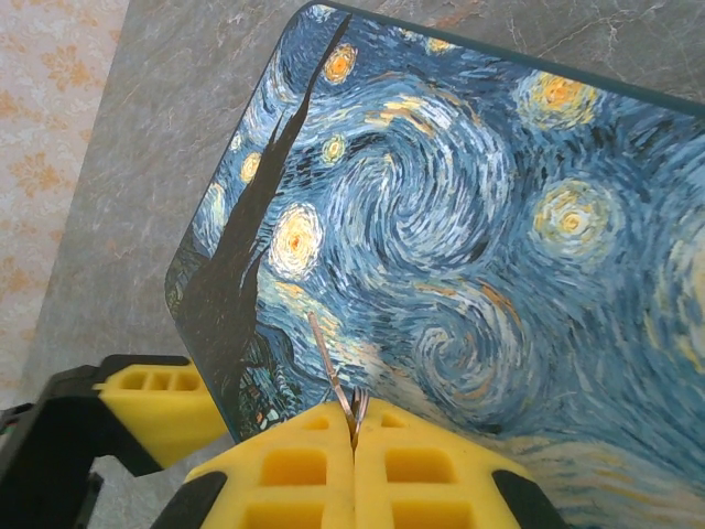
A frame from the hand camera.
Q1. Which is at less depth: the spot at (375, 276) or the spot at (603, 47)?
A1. the spot at (375, 276)

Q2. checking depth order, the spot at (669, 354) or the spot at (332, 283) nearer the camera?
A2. the spot at (669, 354)

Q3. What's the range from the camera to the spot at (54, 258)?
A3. 58.8 centimetres

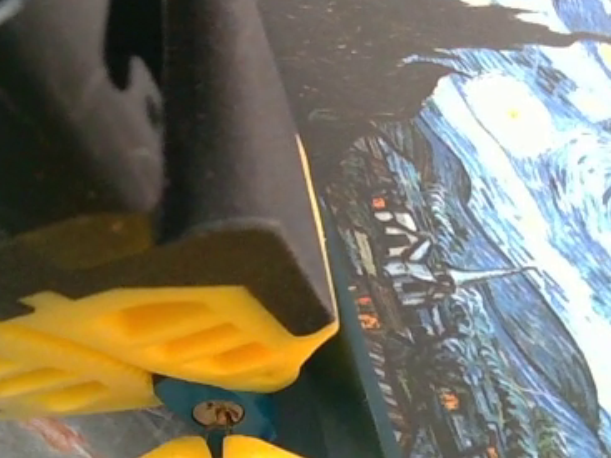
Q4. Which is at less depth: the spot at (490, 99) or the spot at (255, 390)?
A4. the spot at (255, 390)

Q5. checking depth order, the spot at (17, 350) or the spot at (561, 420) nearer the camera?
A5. the spot at (17, 350)

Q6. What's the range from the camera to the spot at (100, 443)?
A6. 15.2 centimetres

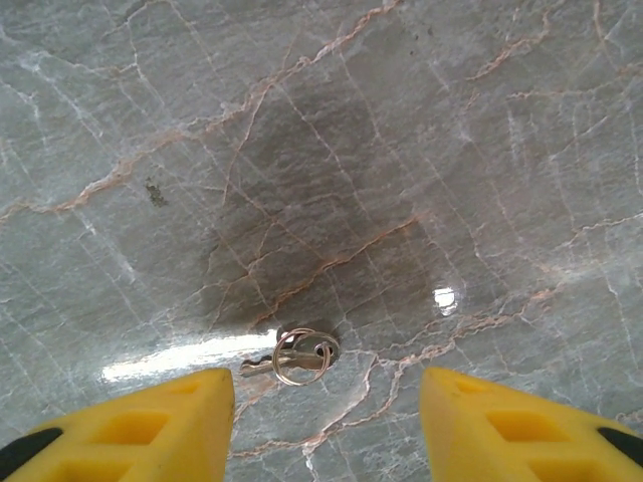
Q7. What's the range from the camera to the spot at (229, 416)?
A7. 9.1 centimetres

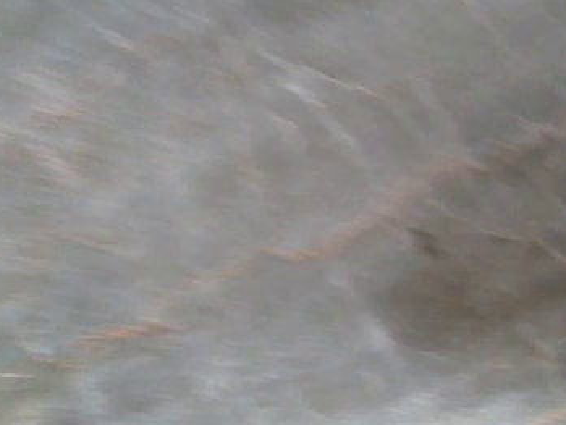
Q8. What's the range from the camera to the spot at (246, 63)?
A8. 13.6 centimetres

